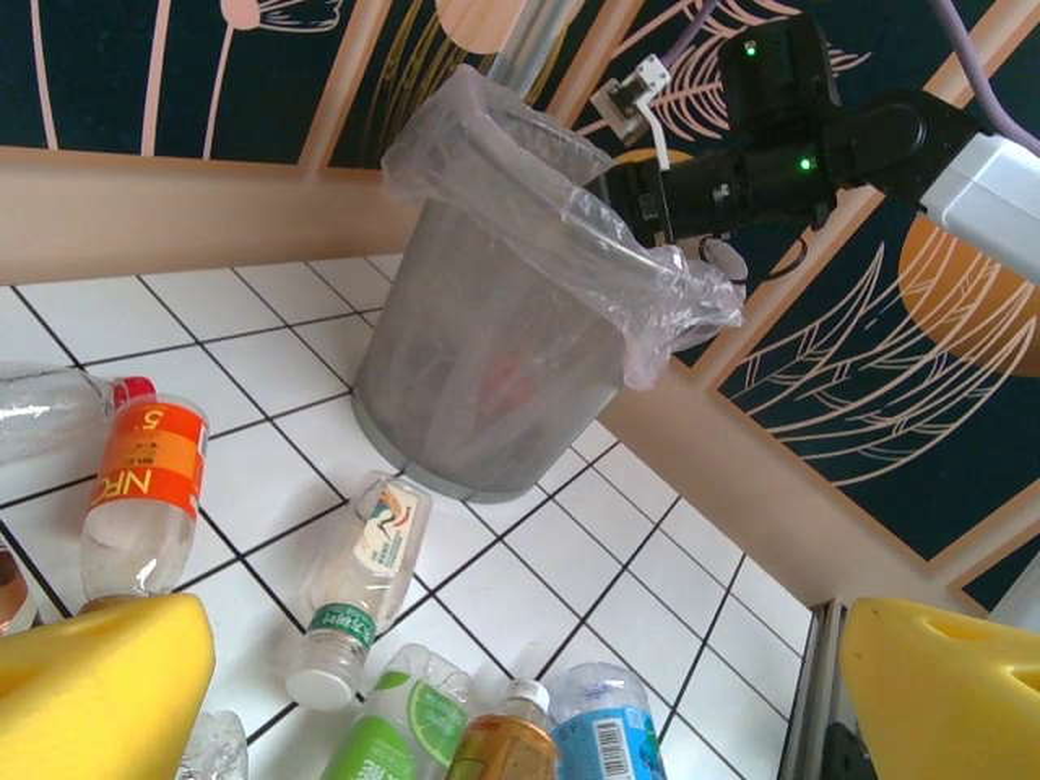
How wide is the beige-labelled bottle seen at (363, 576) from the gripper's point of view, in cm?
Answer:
roughly 6.1cm
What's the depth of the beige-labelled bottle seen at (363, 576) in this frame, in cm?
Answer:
roughly 40.5cm
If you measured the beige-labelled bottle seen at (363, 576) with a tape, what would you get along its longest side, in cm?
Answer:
roughly 16.4cm
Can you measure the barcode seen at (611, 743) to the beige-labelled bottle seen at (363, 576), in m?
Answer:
roughly 0.184m
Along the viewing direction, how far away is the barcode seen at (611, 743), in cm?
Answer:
roughly 39.0cm
